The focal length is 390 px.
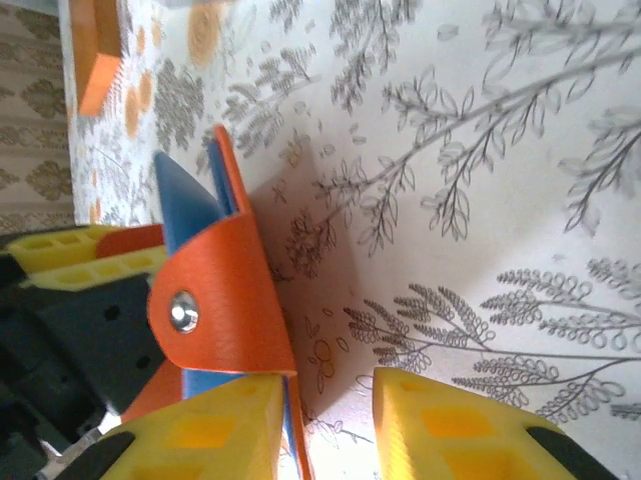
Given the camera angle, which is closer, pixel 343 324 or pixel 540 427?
pixel 540 427

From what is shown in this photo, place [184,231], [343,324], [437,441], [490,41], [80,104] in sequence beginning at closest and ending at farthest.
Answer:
[437,441], [490,41], [184,231], [343,324], [80,104]

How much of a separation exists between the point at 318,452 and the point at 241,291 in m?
0.087

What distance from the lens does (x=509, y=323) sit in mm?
87

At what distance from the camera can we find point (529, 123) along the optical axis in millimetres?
81

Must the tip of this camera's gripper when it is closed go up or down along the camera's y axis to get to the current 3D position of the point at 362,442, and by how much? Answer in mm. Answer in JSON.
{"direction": "down", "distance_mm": 30}

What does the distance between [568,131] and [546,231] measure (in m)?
0.020

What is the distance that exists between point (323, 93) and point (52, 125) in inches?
27.94

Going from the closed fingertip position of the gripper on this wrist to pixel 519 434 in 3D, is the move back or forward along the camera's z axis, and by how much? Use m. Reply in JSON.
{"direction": "back", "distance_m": 0.031}

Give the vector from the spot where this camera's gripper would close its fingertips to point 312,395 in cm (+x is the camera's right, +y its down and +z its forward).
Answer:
(-0.5, 2.3, 5.2)

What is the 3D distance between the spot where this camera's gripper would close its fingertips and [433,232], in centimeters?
4.7

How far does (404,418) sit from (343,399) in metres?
0.069

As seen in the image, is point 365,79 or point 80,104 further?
point 80,104

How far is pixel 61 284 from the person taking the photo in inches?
5.23

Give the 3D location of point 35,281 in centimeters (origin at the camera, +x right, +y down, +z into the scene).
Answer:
(-9.8, 1.4, 13.2)

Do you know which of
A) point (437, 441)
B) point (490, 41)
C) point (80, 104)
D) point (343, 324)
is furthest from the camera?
point (80, 104)

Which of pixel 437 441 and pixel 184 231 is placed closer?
pixel 437 441

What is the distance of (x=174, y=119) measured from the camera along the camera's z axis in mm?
241

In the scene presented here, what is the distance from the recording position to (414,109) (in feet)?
0.341

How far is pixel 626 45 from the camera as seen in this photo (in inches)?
2.69

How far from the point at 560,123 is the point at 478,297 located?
4.1 centimetres

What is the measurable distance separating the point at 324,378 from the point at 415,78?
10.2cm

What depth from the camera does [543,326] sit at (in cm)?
8.1

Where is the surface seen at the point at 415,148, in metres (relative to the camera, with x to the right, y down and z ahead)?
(0.024, -0.024, 0.104)

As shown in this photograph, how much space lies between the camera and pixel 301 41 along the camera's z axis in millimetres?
139

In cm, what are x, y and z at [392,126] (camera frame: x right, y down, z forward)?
(1.9, -3.2, 11.0)

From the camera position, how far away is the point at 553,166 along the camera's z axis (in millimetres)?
78
